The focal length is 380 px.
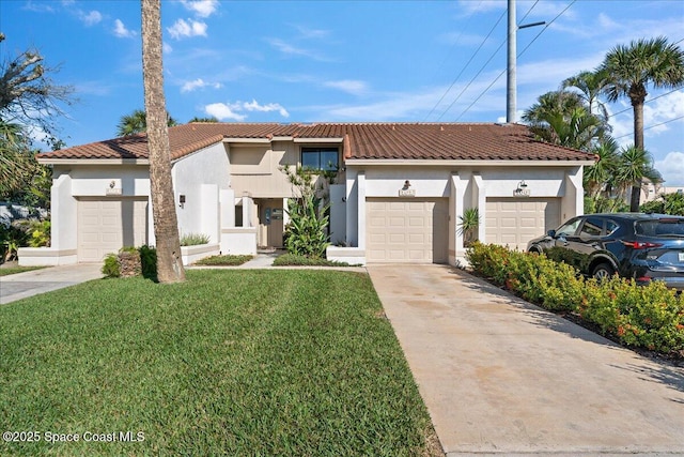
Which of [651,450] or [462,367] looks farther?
[462,367]

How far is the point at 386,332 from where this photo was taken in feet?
17.5

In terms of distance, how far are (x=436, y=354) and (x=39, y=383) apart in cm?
425

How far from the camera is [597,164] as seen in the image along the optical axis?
1509cm

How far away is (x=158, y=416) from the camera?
310 cm

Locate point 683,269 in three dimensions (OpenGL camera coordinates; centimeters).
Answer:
(597, -71, -664)

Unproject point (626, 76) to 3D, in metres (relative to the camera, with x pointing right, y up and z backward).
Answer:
(12.47, 6.64, -16.62)

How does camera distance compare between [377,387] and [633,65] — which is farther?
[633,65]

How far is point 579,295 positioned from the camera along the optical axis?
20.7 feet

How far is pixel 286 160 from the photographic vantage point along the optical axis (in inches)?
699

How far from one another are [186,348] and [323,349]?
5.50 feet

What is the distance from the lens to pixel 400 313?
21.8ft

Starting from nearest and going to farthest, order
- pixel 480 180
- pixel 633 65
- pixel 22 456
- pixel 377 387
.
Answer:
pixel 22 456 < pixel 377 387 < pixel 480 180 < pixel 633 65

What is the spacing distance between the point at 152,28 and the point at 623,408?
1051 centimetres

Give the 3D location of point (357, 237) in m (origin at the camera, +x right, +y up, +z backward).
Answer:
(0.53, -0.29, -12.93)

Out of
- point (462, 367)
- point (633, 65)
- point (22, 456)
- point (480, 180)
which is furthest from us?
point (633, 65)

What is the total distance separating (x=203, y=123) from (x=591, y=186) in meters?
19.5

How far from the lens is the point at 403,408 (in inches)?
129

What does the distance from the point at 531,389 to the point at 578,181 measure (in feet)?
37.0

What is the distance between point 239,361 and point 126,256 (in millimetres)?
7342

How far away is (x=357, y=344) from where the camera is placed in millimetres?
4766

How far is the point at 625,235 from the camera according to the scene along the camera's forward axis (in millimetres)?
7227

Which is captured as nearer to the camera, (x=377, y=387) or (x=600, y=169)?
(x=377, y=387)
